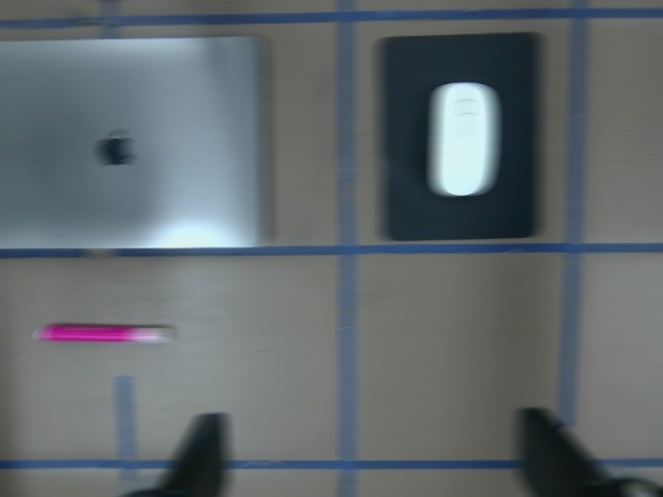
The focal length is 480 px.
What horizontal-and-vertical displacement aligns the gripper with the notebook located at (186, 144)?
left by 16.5 cm / up by 12.7 cm
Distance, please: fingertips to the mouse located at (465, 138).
38.0 cm
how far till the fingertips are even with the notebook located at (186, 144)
35.5 cm
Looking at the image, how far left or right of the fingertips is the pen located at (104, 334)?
left by 25.9 cm
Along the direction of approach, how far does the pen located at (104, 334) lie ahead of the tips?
34.8 cm
